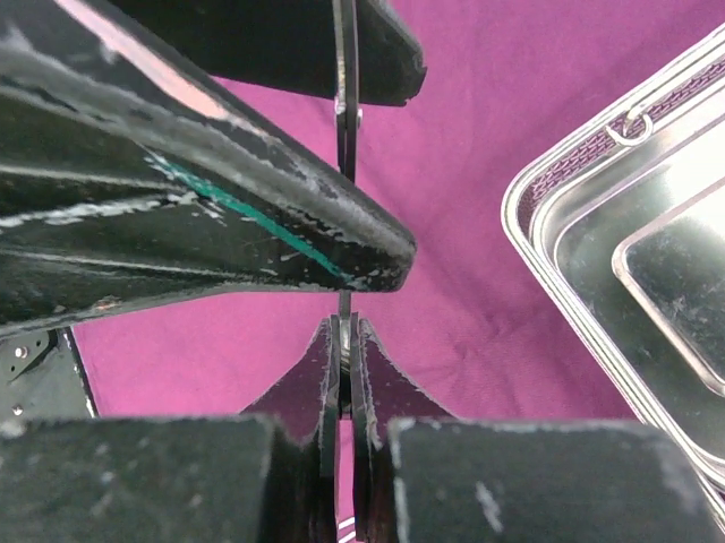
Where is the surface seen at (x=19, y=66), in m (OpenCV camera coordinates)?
(-0.029, -0.018, 0.041)

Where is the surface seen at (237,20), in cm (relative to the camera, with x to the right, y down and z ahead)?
(-2.5, -4.9, 9.6)

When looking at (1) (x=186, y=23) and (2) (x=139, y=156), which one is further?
(1) (x=186, y=23)

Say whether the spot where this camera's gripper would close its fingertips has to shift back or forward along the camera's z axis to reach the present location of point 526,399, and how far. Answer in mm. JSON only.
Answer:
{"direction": "forward", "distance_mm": 127}

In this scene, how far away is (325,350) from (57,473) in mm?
84

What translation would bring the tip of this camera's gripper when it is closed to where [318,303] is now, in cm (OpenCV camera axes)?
(-2.6, 0.5, 19.5)

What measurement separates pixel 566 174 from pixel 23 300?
22.8 cm

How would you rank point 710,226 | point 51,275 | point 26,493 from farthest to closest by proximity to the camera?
point 710,226 > point 51,275 > point 26,493

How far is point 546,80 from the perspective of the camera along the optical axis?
31.0 centimetres

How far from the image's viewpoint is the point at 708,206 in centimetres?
25.4

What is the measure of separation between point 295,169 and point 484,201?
0.27m

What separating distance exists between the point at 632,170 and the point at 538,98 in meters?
0.08

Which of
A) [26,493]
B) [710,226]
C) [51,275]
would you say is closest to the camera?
[26,493]

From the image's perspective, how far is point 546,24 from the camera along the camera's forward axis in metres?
0.32

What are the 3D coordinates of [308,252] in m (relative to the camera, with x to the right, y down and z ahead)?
(-0.008, -0.003, 0.071)

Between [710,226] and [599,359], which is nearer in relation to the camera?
[599,359]

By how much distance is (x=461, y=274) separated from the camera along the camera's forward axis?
30.6 centimetres

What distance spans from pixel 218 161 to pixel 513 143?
0.946ft

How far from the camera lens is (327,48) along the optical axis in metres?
0.10

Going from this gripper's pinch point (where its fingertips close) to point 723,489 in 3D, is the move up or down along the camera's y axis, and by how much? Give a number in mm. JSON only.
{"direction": "down", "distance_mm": 68}

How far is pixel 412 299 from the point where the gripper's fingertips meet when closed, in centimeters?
17.0

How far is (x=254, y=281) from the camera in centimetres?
8.0

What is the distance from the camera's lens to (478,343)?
0.29 metres

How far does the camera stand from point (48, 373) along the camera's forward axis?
44.4 centimetres

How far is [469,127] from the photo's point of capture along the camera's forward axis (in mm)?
325

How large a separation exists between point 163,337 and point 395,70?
352mm

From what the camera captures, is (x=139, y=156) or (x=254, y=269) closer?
(x=139, y=156)
